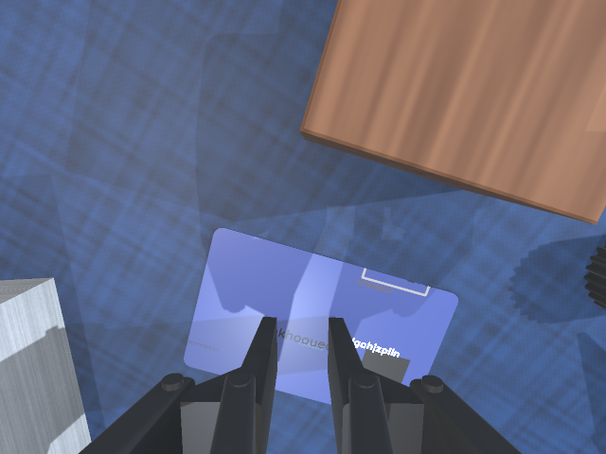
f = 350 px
Query: Range to the card at (x=303, y=307)? In millimetres, please.
Result: 121
Query: Compared with the spot at (x=215, y=19), is the block at (x=472, y=96) farther from the camera?
Result: No
Query: Distance of the spot at (x=533, y=319) from the lens? In millimetres, please.
Result: 121
